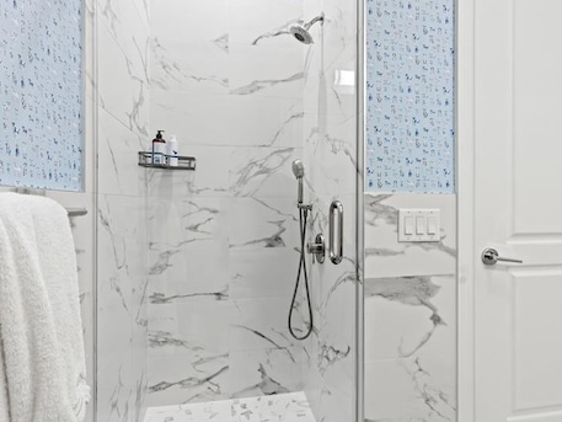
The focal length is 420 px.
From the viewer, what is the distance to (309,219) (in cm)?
213

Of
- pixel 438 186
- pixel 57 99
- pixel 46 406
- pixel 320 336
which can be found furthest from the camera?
pixel 320 336

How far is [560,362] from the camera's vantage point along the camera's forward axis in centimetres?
142

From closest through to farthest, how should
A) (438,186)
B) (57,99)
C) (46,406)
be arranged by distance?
(46,406) < (57,99) < (438,186)

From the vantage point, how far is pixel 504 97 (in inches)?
53.4

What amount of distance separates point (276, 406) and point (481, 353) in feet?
3.78

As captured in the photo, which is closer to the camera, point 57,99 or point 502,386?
point 57,99

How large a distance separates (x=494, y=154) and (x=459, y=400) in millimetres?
838

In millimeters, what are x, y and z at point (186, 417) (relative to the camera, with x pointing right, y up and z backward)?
(-444, -983, -2079)

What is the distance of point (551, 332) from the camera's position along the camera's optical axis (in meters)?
1.41

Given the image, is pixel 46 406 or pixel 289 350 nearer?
pixel 46 406

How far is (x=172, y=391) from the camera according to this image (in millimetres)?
2195

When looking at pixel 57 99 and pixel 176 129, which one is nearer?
pixel 57 99

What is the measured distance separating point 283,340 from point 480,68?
1.63m

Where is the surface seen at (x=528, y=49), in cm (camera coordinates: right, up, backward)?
(86, 56, -136)

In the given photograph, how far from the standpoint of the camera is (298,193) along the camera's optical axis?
7.19ft

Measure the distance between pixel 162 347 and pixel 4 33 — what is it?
1.71 m

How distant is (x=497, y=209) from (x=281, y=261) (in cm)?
118

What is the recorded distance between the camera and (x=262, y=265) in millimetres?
2240

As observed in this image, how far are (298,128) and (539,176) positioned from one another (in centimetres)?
121

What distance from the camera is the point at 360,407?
136 centimetres

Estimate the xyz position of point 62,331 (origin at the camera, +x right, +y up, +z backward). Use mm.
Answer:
(-332, -183, -675)

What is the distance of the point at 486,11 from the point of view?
1340 mm
